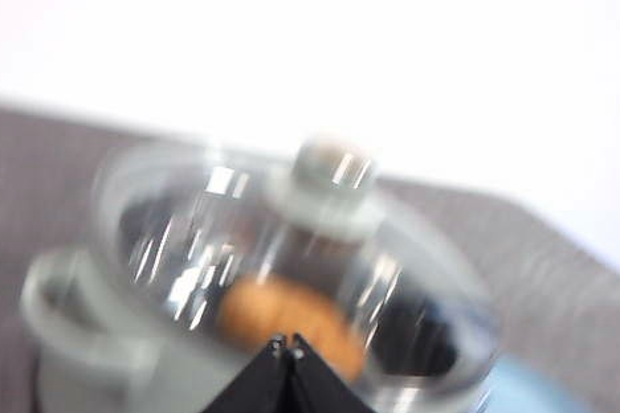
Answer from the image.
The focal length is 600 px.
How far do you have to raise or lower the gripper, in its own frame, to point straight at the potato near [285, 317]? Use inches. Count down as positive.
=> 3.9
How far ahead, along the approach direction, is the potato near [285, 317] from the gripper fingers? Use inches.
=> 7.8
